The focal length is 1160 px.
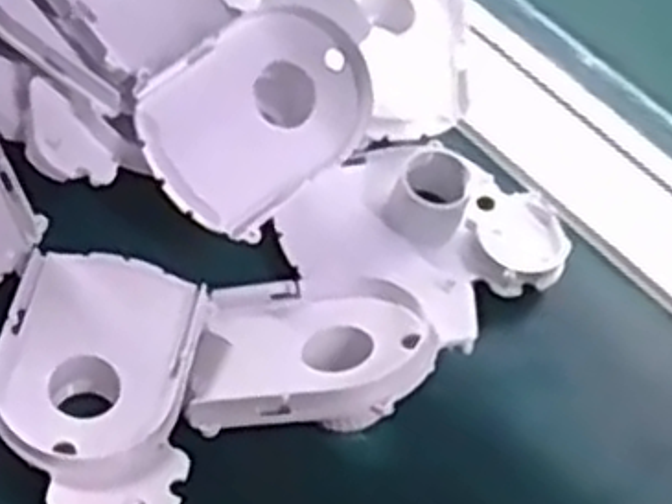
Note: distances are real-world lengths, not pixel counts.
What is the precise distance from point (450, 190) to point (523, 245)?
37mm

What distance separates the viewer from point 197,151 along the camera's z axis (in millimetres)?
407

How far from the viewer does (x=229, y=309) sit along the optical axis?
16.33 inches

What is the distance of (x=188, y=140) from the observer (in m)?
0.406

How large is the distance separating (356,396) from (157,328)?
0.072 meters

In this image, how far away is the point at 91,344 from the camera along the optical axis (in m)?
0.384

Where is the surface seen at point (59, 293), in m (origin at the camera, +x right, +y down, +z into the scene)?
(-0.095, 0.014, 0.392)

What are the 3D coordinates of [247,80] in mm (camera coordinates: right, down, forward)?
(-32, -61, 417)

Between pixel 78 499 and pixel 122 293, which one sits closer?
pixel 78 499

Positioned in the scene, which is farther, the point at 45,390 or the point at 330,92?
the point at 330,92

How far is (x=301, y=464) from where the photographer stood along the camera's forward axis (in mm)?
379

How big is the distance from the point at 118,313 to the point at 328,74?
118 millimetres

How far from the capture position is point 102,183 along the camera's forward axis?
41.2 cm

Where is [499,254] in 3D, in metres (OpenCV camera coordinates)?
(0.059, 0.002, 0.443)

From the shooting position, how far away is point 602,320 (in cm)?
46.1

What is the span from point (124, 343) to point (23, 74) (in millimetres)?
110

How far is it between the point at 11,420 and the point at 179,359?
0.059 meters

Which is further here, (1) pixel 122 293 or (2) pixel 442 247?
(2) pixel 442 247

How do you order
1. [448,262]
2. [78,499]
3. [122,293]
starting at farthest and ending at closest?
[448,262] > [122,293] > [78,499]

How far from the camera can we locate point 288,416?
0.373 m

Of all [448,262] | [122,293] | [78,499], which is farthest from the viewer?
[448,262]

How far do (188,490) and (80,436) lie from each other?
3.9 cm

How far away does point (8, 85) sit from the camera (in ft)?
1.365
